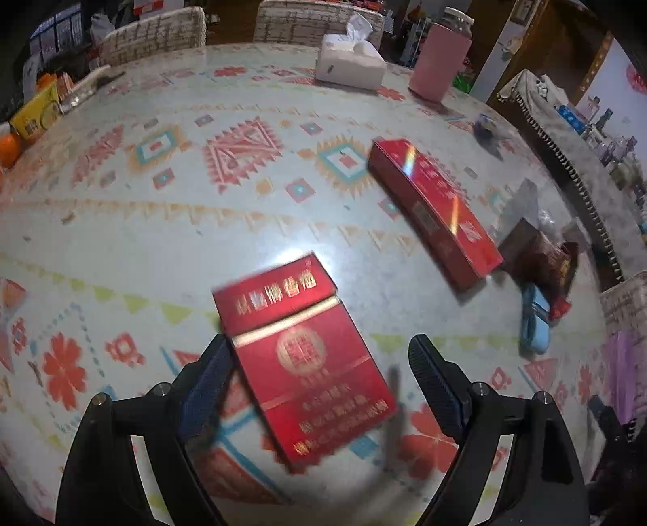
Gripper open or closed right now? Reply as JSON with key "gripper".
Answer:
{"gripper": "open"}
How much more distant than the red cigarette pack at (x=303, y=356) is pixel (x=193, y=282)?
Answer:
0.029 meters.
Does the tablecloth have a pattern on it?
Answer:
Yes, it's covered in a colourful geometric pattern.
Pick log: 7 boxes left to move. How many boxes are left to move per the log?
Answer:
7 boxes
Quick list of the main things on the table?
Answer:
Two red boxes, tissue pack, pink-bodied jar, blue item, plastic bags
